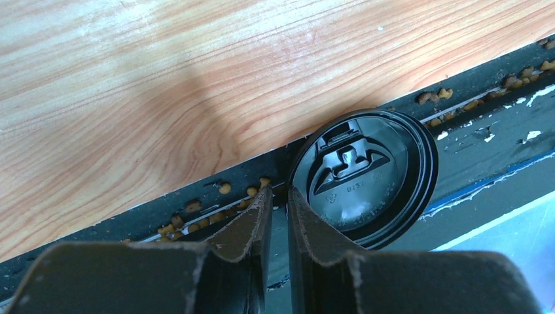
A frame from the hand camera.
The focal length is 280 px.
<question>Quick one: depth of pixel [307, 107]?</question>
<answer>Maybe 135 millimeters.</answer>
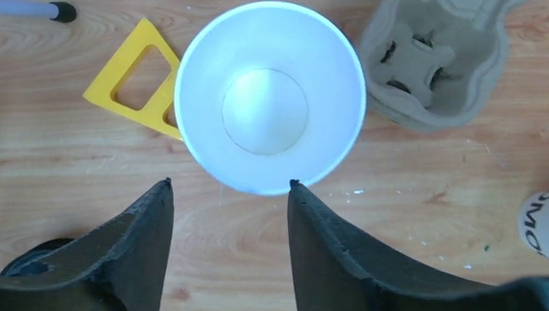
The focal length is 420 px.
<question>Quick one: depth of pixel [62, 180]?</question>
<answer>Maybe 392 millimeters.</answer>
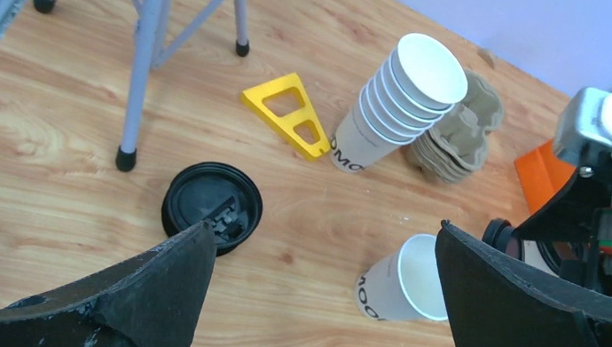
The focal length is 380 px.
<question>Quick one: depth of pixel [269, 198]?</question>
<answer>Maybe 470 millimeters.</answer>
